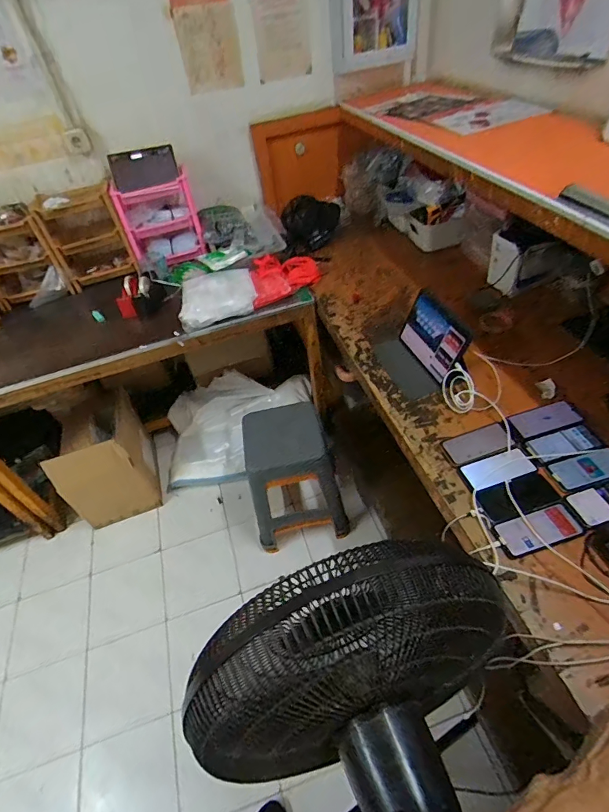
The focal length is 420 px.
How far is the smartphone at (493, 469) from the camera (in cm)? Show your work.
Edges: (466, 481), (529, 460)
Physical size across the view ≈ 15.2 cm
Size in pixels = sqrt((529 - 466)^2 + (481 - 460)^2) = 66 px
Depth = focal length * physical size / size in pixels = 420 * 15.2 / 66 = 96.7 cm
